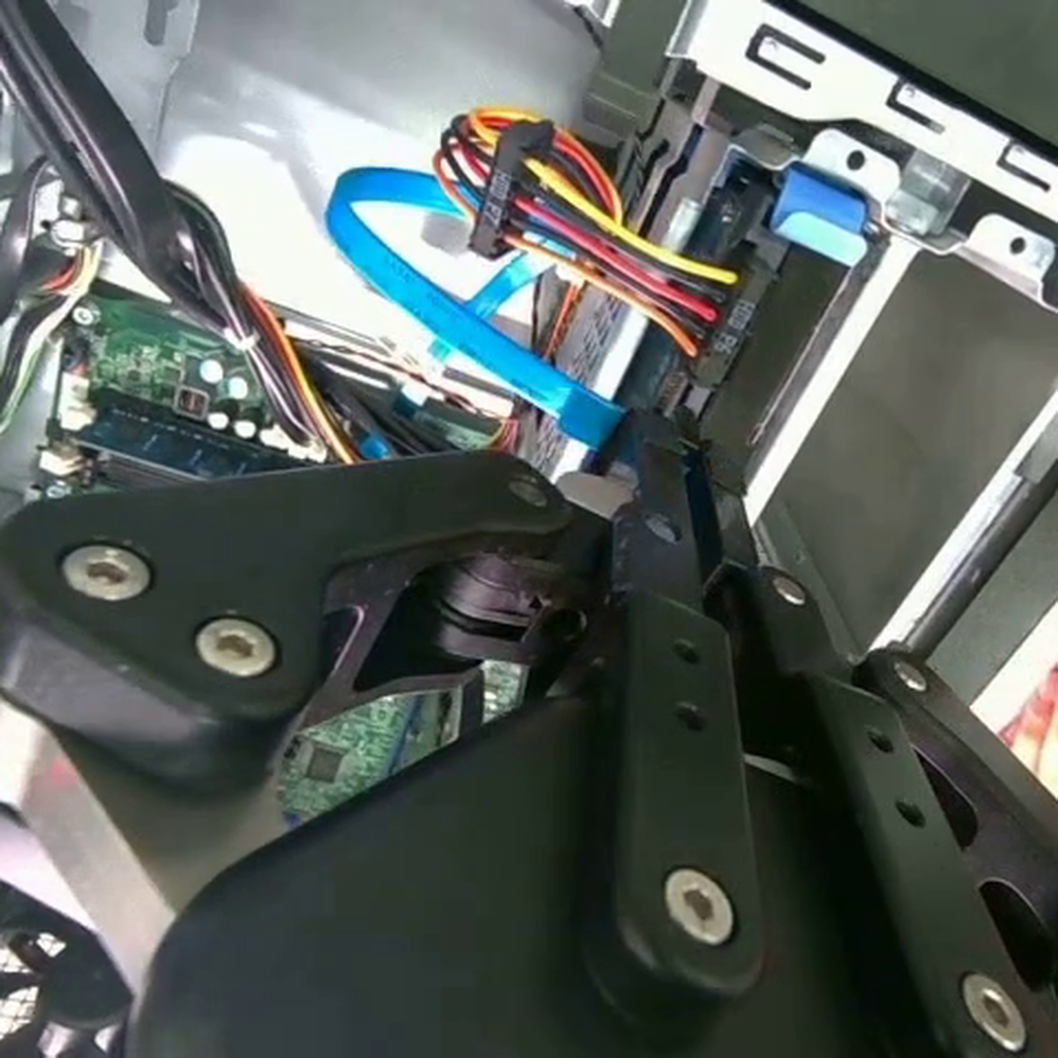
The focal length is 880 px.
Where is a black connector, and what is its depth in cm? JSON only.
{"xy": [525, 142], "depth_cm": 15.5}
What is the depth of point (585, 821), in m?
0.073
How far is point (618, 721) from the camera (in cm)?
7.8
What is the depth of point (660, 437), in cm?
14.7
